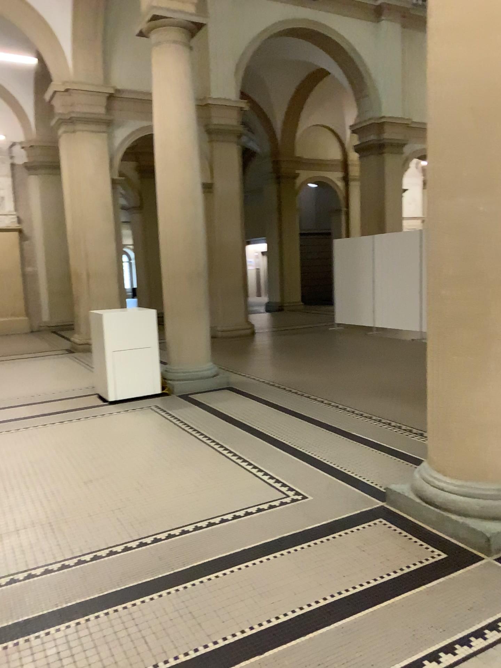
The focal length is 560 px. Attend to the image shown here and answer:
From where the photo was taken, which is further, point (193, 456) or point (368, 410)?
point (368, 410)

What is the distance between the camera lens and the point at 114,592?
2510 mm

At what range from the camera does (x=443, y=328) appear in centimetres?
286

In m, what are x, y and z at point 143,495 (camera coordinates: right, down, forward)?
(-0.69, 1.04, 3.56)

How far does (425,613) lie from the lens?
2254 millimetres

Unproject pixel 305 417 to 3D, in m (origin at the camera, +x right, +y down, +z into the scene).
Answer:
(0.48, 0.77, 4.99)

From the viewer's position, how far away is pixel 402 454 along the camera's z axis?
402 cm

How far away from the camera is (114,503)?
11.3ft

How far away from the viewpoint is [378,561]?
8.69 feet

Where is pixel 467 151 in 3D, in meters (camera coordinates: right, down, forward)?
(1.04, -0.87, 2.69)

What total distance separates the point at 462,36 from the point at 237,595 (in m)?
2.78

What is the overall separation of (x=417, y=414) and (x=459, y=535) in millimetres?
1956

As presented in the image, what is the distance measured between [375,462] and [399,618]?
5.66ft

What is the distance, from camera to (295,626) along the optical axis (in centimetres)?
221

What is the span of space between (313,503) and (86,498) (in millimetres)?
1441

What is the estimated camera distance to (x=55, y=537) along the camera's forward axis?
3059 millimetres

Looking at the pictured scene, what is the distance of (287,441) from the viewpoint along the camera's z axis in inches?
176

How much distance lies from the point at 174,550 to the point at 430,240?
6.73 feet

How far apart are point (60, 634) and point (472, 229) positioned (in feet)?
8.46
